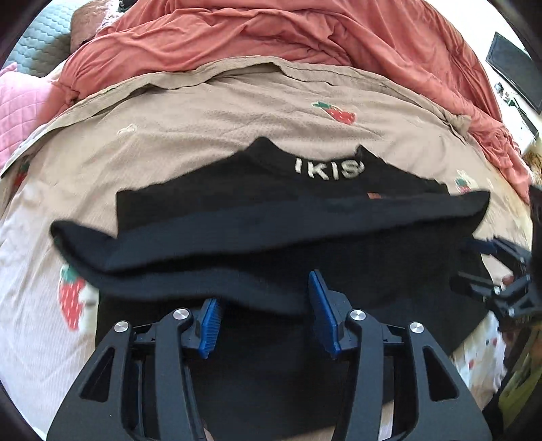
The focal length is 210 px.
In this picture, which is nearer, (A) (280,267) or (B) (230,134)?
(A) (280,267)

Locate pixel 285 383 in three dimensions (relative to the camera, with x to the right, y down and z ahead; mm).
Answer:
(9, 94, 95)

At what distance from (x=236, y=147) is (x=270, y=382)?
0.217 metres

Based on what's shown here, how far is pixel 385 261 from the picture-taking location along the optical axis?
136mm

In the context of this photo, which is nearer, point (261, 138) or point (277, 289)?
point (277, 289)

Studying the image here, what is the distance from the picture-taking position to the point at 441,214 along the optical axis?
147 millimetres

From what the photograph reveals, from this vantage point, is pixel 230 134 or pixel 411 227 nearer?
pixel 411 227

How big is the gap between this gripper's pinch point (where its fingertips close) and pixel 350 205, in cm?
7.8

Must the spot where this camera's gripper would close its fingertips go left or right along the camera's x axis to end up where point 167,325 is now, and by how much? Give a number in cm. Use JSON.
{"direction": "left", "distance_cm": 4.0}

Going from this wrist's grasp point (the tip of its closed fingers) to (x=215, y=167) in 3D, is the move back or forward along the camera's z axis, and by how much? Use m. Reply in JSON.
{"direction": "forward", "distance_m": 0.060}

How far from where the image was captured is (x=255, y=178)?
7.43 inches

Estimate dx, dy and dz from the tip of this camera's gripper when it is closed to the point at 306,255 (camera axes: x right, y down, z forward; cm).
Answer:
(2.4, -1.4, 0.1)

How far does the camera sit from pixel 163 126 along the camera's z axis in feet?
0.726

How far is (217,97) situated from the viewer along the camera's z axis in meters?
0.272

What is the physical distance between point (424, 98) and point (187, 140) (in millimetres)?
584

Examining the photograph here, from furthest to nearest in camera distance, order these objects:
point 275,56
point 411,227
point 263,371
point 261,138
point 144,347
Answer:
1. point 275,56
2. point 261,138
3. point 411,227
4. point 263,371
5. point 144,347

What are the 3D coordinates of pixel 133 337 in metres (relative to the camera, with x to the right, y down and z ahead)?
(-0.054, 0.046, 0.061)

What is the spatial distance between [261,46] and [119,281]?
18.68 inches

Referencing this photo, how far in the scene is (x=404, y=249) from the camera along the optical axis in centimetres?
14.1

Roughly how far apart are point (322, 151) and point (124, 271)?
0.235 meters

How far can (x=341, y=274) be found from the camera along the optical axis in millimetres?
130

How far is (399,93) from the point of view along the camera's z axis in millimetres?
351

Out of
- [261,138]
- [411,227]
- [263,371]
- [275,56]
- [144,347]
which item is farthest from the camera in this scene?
[275,56]

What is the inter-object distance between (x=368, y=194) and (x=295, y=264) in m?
0.128

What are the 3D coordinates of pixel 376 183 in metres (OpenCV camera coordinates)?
(0.122, -0.045, 0.212)

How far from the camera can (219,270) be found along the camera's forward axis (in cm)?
11.7

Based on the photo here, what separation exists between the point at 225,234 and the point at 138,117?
0.258m
